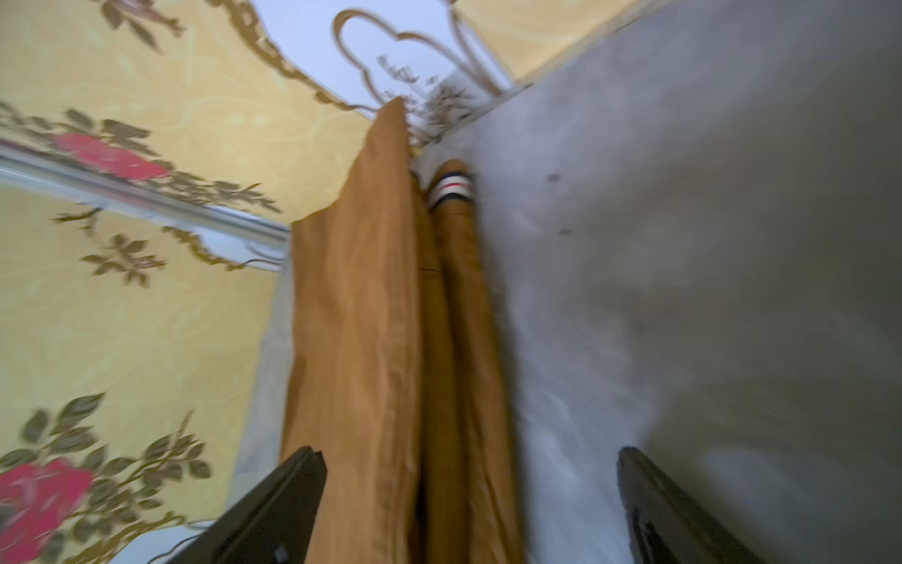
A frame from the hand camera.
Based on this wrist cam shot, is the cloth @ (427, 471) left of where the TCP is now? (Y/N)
Y
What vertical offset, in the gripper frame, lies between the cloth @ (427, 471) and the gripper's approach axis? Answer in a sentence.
In the eye-in-hand camera, the up/down gap between the gripper's aim and the cloth @ (427, 471) is 1.4 in down.
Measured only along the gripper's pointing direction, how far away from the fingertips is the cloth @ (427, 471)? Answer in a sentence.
The forward offset of the cloth @ (427, 471) from the gripper's fingertips along the approach axis is 0.9 in.
